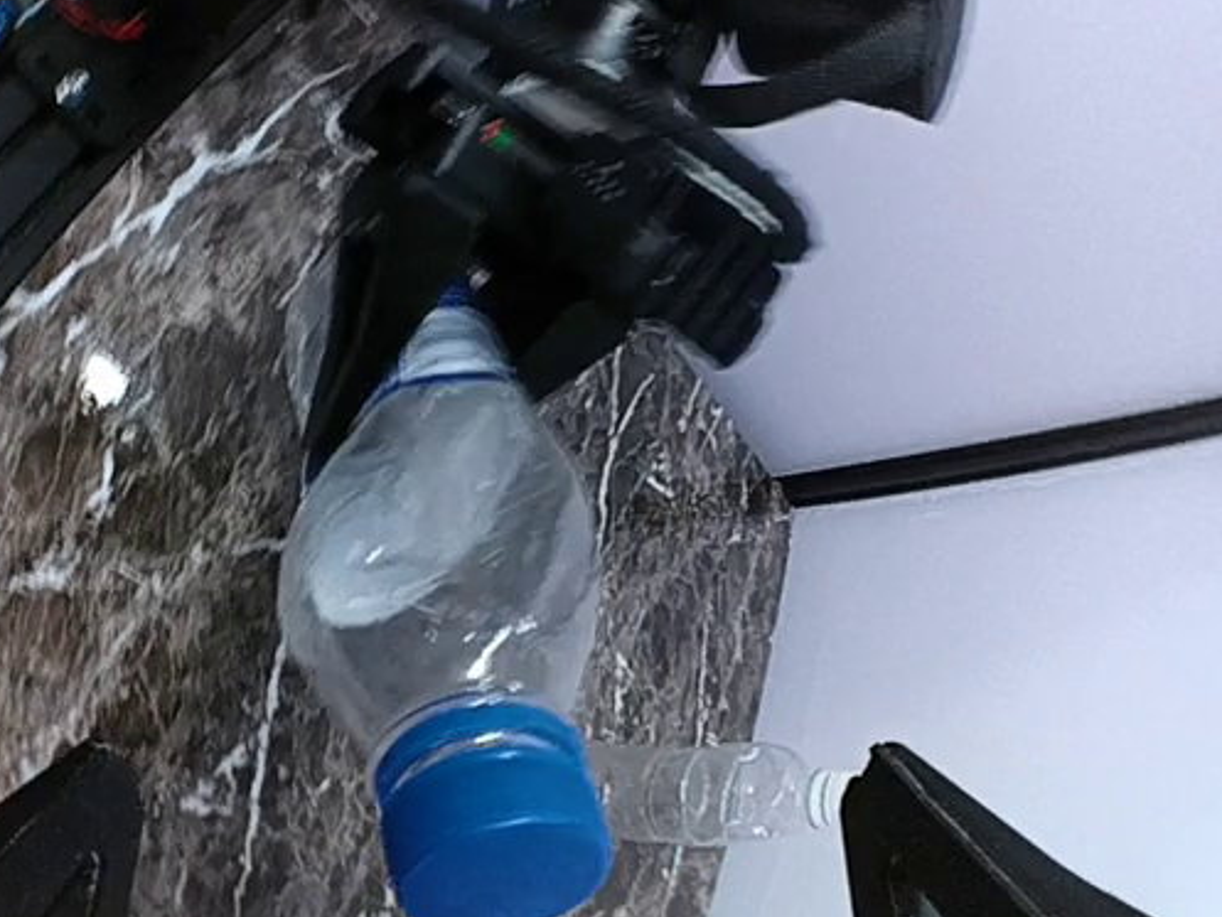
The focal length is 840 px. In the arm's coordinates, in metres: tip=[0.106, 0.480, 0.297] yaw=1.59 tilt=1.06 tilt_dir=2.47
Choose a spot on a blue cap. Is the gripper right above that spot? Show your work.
Blue cap: pixel (492, 814)
Going straight down, the gripper lands at: (496, 803)
Gap right in the picture: about -0.002 m
Gap up in the picture: about -0.001 m
Picture right, in the arm's axes = (cos(yaw), sin(yaw)) = (cos(1.59), sin(1.59)) = (-0.019, 1.000)
Picture up, in the arm's axes = (-sin(yaw), cos(yaw)) = (-1.000, -0.019)
Move = gap right * picture right + gap up * picture up = -0.002 * (-0.019, 1.000) + (-0.001) * (-1.000, -0.019) = (0.001, -0.002) m
New position = tip + move = (0.106, 0.480) + (0.001, -0.002) = (0.107, 0.478) m
Distance to move = sqrt(0.001^2 + (-0.002)^2) = 0.002 m
Lined up (within 0.02 m)? 0.002 < 0.02, so yes
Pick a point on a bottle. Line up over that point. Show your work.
Bottle: pixel (436, 596)
Going straight down, the gripper lands at: (496, 803)
Gap right in the picture: about 0.017 m (as if seen from straight overhead; perspective puts the point's pixel left of the landing spot)
Gap up in the picture: about 0.027 m
Picture right, in the arm's axes = (cos(yaw), sin(yaw)) = (cos(1.59), sin(1.59)) = (-0.019, 1.000)
Picture up, in the arm's axes = (-sin(yaw), cos(yaw)) = (-1.000, -0.019)
Move = gap right * picture right + gap up * picture up = 0.017 * (-0.019, 1.000) + 0.027 * (-1.000, -0.019) = (-0.027, 0.016) m
New position = tip + move = (0.106, 0.480) + (-0.027, 0.016) = (0.079, 0.496) m
Distance to move = sqrt((-0.027)^2 + 0.016^2) = 0.031 m
Lined up before moving (within 0.02 m)? 0.031 >= 0.02, so no
